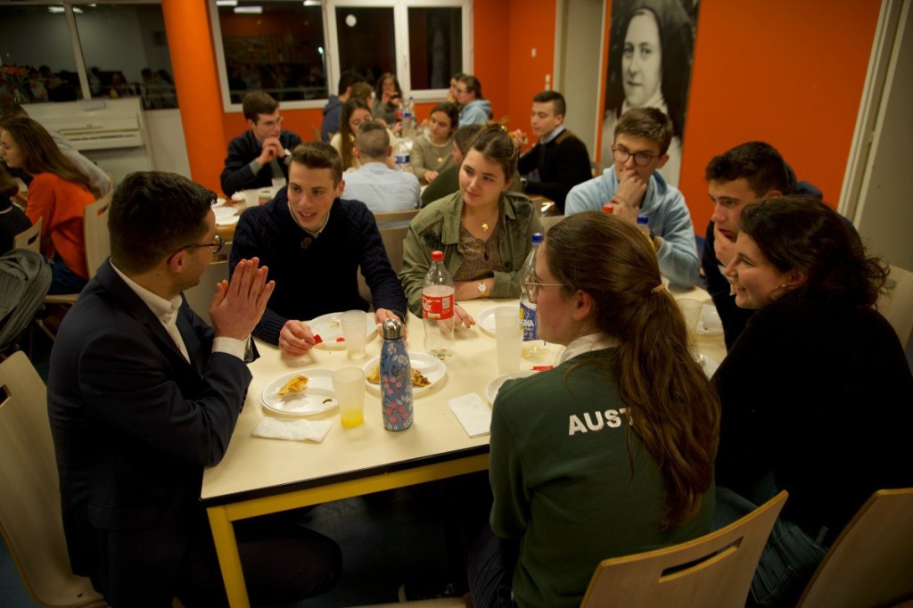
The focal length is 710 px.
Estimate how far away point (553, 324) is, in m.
1.351
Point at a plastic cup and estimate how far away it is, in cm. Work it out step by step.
Pixel: (507, 339)
Opposite edges: (505, 307), (508, 372)
Size in pixels = √((508 - 505)² + (372 - 307)²) = 65 px
Physical size ≈ 16.0 cm
Distance from the camera = focal length × physical size / size in pixels = 710 × 16.0 / 65 = 174.8 cm
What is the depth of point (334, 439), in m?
1.521
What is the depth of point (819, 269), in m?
1.483
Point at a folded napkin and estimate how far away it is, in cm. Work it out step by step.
Pixel: (293, 429)
Opposite edges: (254, 429), (329, 430)
Size in pixels = √((329 - 254)² + (430 - 429)²) = 75 px
Physical size ≈ 16.3 cm
Distance from the camera = focal length × physical size / size in pixels = 710 × 16.3 / 75 = 154.3 cm
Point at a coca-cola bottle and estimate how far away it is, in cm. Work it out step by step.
Pixel: (439, 308)
Opposite edges: (436, 251), (440, 357)
Size in pixels = √((440 - 436)² + (357 - 251)²) = 106 px
Physical size ≈ 28.3 cm
Distance from the camera = focal length × physical size / size in pixels = 710 × 28.3 / 106 = 189.6 cm
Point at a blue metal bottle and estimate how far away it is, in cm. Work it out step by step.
Pixel: (395, 379)
Opposite edges: (391, 318), (398, 430)
Size in pixels = √((398 - 391)² + (430 - 318)²) = 112 px
Physical size ≈ 23.6 cm
Distance from the camera = focal length × physical size / size in pixels = 710 × 23.6 / 112 = 149.6 cm
